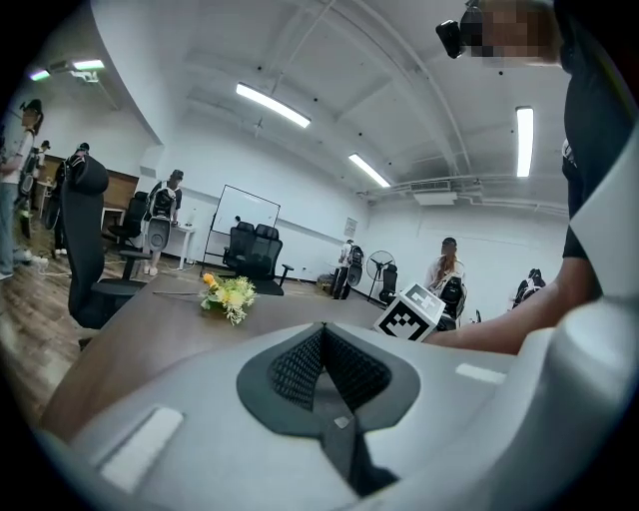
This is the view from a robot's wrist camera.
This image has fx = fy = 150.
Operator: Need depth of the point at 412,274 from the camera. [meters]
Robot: About 3.398 m
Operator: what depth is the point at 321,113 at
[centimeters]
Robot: About 212.5 cm
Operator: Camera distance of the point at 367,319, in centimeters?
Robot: About 68.0 cm
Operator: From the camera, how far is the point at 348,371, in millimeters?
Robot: About 78 mm
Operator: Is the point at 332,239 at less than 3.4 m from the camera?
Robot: No
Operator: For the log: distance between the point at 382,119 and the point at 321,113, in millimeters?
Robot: About 1070 mm
